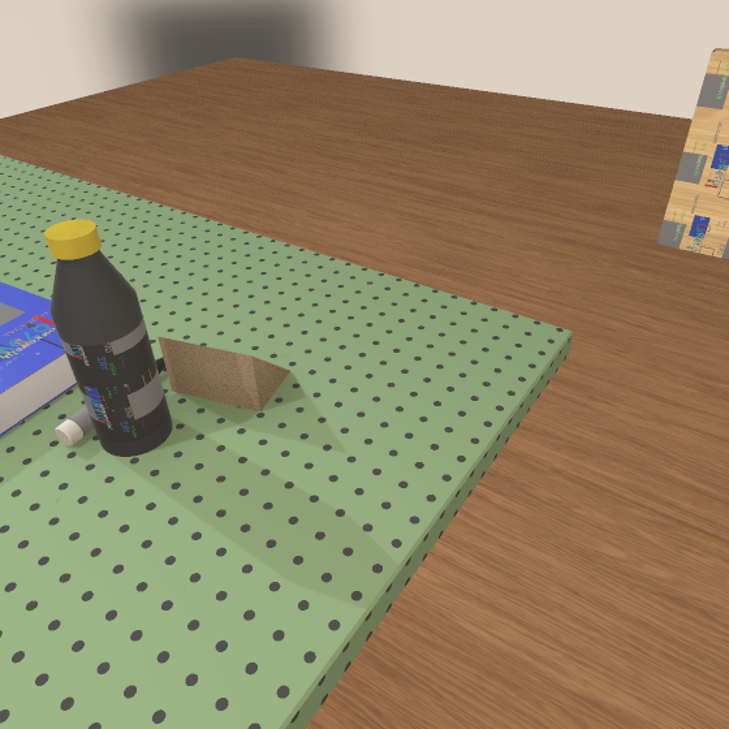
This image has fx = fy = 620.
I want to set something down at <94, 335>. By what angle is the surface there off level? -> 90°
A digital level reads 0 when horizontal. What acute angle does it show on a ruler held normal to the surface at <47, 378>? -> 0°
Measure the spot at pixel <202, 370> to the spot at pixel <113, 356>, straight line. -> 0.092 meters
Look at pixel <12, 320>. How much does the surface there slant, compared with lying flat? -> 0°
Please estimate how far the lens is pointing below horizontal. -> 37°
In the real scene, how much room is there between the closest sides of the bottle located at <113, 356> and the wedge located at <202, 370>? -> 0.024 meters
